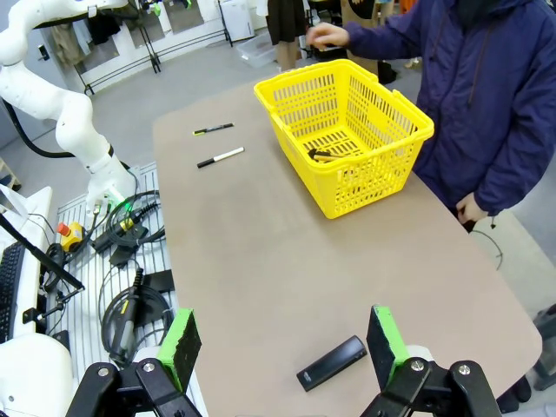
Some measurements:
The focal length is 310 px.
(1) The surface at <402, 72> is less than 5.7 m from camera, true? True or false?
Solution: true
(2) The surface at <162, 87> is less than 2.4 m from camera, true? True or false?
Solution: false
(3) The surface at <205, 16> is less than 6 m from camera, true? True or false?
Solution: true
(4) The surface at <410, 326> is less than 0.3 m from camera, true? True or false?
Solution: false
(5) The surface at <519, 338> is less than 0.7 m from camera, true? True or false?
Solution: true
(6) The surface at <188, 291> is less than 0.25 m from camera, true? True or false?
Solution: false
